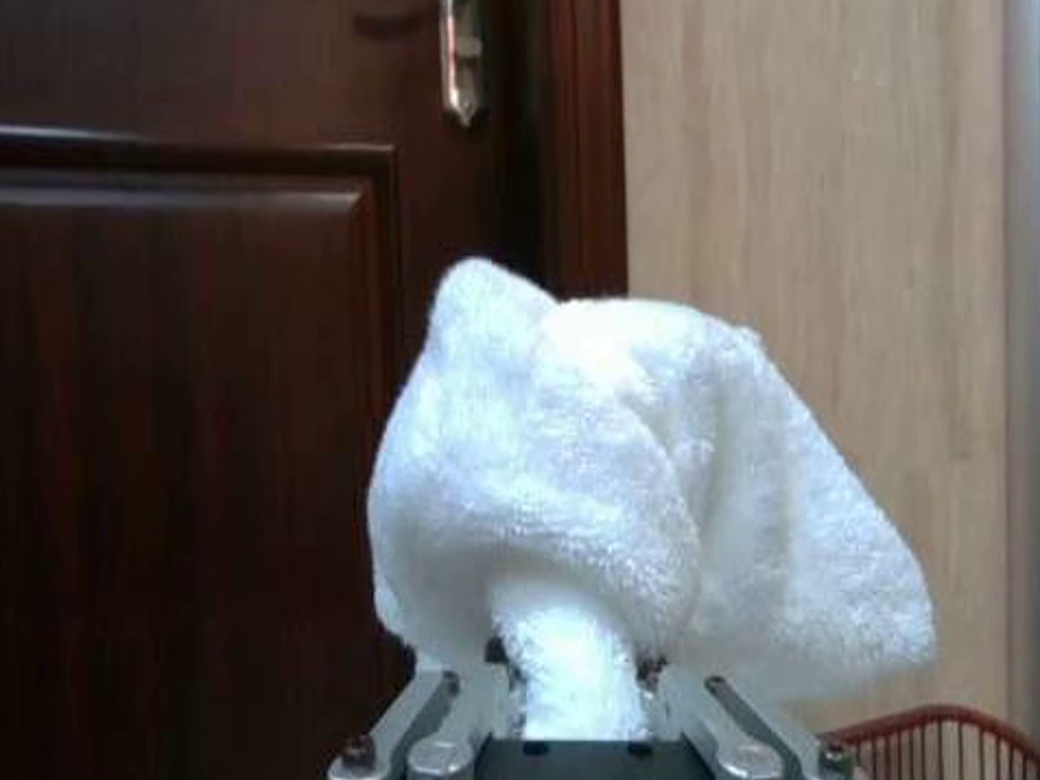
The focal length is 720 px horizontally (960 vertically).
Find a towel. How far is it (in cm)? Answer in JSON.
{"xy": [636, 507], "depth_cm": 19.2}
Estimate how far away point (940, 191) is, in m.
0.810
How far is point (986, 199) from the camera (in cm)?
83.1
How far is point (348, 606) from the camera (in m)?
0.722
